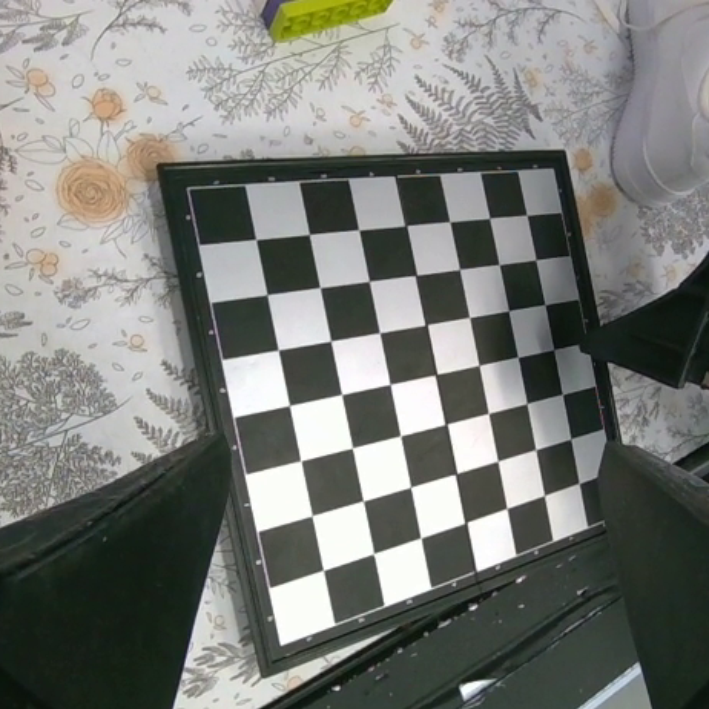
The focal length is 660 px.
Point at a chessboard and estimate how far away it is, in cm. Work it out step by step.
Position in the image: (385, 284)
Edges: (360, 159), (450, 606)
Span in the image = √((450 − 360)² + (606 − 159)²) = 456 px
Actual span ≈ 31.5 cm
Distance from the camera = focal length × actual span ÷ span in the image = 660 × 31.5 ÷ 456 = 45.6 cm
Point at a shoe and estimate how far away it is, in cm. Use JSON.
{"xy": [703, 42], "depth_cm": 52.3}
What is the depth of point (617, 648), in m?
0.542
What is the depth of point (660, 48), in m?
0.563
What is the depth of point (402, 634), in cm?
46.2
